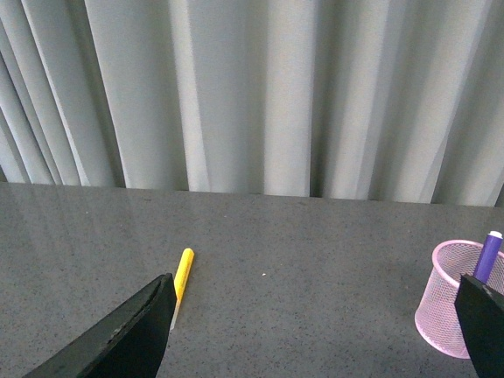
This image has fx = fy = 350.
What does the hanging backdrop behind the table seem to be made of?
Pale grey fabric
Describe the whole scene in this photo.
A dark grey, speckled surface stretches back to a pale grey curtain. A yellow and white pen-like object lies on the left, and a pink container with a purple stick-like object in it stands at the right edge. Two dark gripper fingers reach in from the bottom corners.
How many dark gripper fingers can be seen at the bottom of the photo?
There are two gripper fingers.
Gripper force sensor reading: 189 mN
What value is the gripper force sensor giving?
189 mN
What distance along the pointing axis separates the jaws from the cup at <439, 308> (centimeters)? A rough figure will do.
19
On which side, left or right, of the fingers is the cup at <439, 308>?
right
